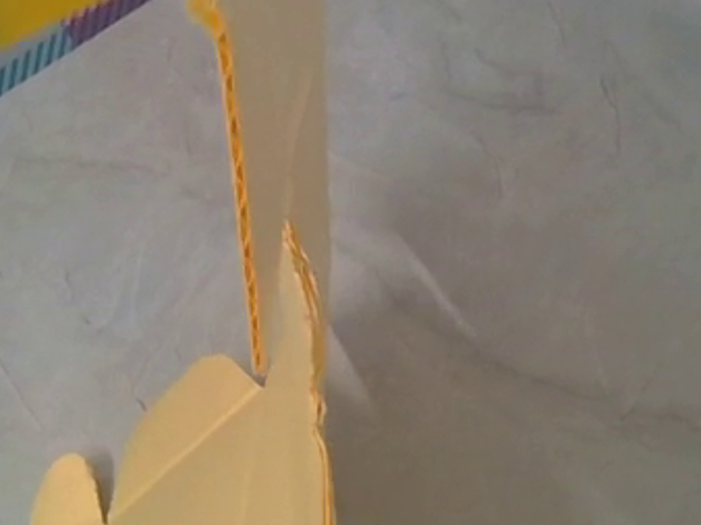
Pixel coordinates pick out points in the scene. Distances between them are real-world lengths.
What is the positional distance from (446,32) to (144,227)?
0.200 m

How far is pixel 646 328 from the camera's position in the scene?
12.15 inches

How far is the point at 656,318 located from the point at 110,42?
0.442 meters

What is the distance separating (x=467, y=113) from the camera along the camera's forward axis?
414 mm

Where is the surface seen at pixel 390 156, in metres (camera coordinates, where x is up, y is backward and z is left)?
(0.053, -0.413, -0.020)

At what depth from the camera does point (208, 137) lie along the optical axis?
1.563 feet

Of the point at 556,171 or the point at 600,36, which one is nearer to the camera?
the point at 556,171

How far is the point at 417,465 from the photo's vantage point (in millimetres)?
305

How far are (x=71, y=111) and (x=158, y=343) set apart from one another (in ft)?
0.778

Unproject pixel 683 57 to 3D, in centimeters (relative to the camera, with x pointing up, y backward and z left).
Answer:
(9.5, -38.7, -15.4)

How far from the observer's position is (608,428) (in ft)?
0.951

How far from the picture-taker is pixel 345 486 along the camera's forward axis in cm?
30.9

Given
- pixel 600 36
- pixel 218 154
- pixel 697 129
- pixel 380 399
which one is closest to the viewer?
pixel 380 399

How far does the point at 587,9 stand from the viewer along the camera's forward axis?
16.92 inches

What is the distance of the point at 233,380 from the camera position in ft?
1.157

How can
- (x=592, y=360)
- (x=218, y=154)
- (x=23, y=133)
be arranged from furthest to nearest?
(x=23, y=133) > (x=218, y=154) > (x=592, y=360)

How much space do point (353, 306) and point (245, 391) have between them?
6.1 cm

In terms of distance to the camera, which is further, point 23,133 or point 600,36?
point 23,133

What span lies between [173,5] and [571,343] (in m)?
0.413

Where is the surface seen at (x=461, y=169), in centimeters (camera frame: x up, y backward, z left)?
(4.4, -39.1, -5.2)

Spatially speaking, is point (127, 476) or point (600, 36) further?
point (600, 36)

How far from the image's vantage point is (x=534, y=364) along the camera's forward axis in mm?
315

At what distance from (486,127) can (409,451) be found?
17.1 centimetres
